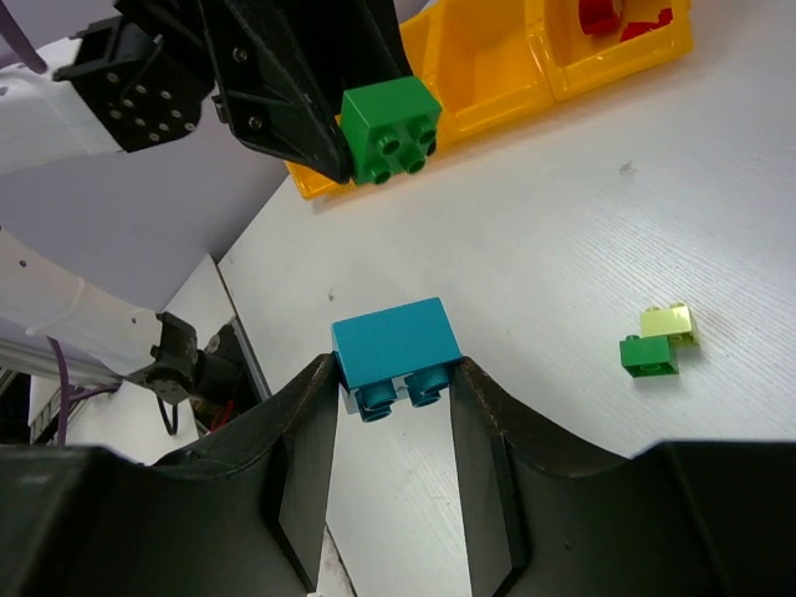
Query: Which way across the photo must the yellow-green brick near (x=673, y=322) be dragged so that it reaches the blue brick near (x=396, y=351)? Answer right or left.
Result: left
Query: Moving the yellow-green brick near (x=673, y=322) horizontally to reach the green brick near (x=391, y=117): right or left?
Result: left
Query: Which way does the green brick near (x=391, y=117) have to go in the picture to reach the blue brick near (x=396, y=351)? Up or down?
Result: down
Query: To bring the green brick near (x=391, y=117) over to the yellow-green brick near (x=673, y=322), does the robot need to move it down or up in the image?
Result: down
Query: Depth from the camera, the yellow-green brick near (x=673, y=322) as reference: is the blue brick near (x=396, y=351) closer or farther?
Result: closer
